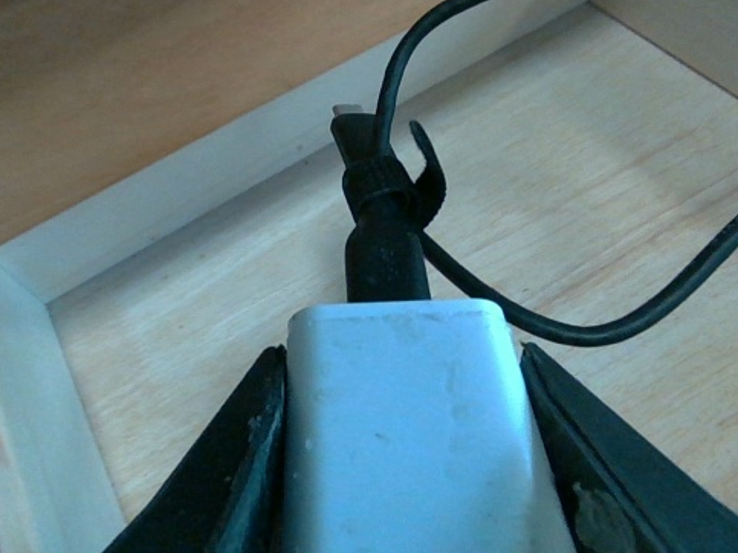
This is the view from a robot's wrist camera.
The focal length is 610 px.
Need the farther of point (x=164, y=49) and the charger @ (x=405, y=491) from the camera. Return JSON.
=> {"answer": "point (x=164, y=49)"}
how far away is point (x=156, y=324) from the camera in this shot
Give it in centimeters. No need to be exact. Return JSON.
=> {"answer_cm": 28}
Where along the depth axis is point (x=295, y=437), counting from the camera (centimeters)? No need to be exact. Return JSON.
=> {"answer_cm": 8}
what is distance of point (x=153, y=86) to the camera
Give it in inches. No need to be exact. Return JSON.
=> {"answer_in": 6}
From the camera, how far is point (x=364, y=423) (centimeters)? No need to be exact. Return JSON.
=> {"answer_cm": 8}
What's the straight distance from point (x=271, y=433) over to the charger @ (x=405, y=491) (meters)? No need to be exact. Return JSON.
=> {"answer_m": 0.02}
